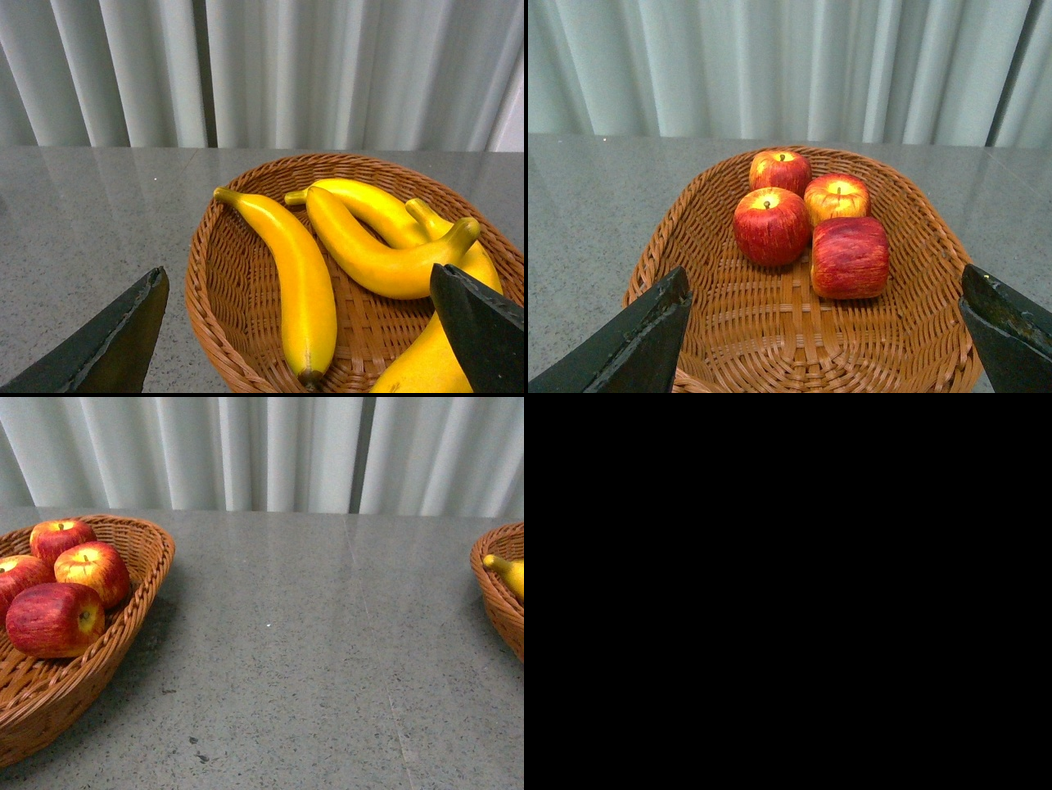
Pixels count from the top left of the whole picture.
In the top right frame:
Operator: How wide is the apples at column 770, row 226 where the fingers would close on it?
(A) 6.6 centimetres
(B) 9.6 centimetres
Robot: A
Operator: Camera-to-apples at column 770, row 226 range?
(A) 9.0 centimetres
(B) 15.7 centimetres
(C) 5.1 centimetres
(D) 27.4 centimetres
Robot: D
